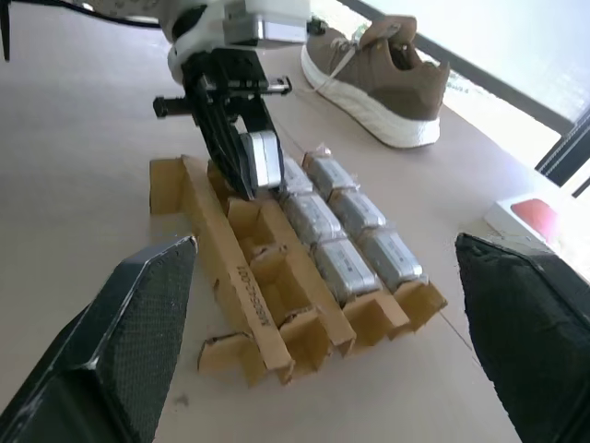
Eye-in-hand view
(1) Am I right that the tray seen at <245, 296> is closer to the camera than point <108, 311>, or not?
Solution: No
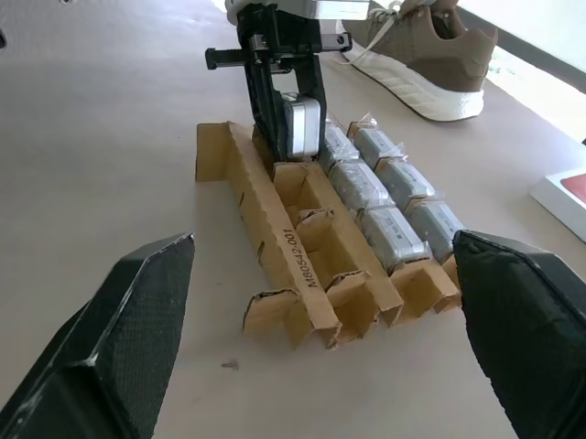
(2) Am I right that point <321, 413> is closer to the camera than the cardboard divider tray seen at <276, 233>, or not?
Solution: Yes
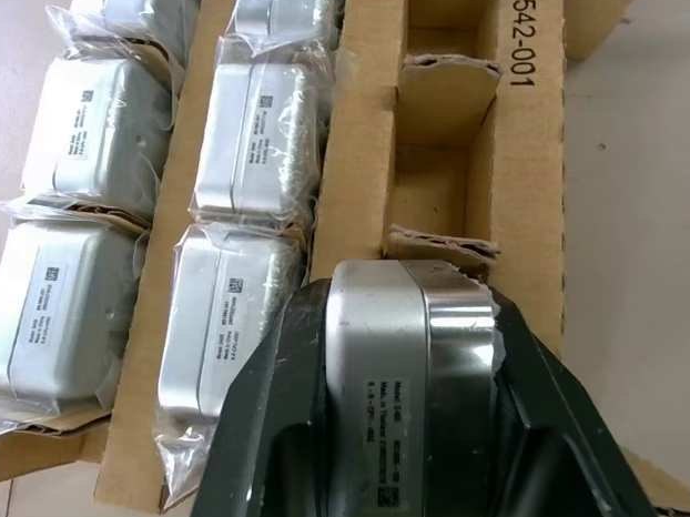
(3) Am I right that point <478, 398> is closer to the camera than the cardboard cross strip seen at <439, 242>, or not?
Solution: Yes
